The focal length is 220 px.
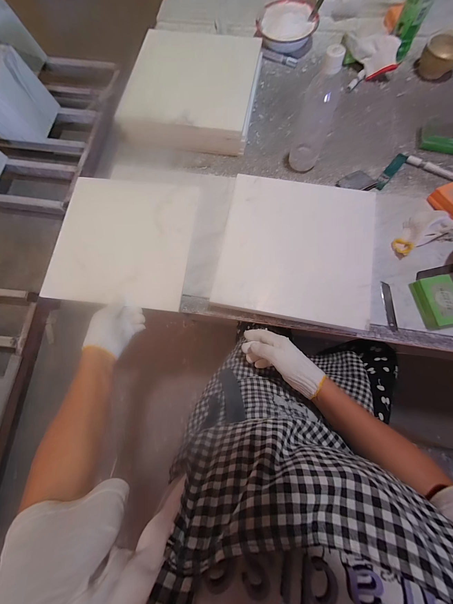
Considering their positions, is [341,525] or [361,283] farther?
[361,283]

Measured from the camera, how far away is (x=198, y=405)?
0.448 meters

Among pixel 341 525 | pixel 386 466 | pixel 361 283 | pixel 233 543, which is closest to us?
pixel 233 543

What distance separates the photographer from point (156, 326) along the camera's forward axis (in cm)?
125.1

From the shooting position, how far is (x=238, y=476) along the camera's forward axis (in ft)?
0.667

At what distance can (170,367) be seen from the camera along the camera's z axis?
48.34 inches

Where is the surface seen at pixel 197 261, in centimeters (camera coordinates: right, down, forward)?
(-6.3, -8.7, 48.6)

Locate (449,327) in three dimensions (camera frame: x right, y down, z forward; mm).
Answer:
(440, 50, 440)

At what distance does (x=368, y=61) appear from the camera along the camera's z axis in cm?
58.1

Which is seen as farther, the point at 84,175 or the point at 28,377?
the point at 84,175

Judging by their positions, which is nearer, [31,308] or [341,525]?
[341,525]

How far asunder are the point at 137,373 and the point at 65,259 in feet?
2.871

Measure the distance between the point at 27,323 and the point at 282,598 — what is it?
4.730ft

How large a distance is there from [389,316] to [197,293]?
1.292ft

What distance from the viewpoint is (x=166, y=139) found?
53.5 cm

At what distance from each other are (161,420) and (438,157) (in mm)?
1414

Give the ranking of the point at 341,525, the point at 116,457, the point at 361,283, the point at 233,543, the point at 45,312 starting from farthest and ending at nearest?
1. the point at 45,312
2. the point at 116,457
3. the point at 361,283
4. the point at 341,525
5. the point at 233,543

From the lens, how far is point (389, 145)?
55.0cm

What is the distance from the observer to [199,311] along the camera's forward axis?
1.570ft

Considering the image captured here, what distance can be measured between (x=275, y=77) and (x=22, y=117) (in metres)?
1.498

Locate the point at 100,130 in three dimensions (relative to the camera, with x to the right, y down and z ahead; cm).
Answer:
(-76.8, -104.1, 135.9)

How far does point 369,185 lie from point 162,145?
499mm

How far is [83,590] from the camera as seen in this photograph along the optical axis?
0.170m
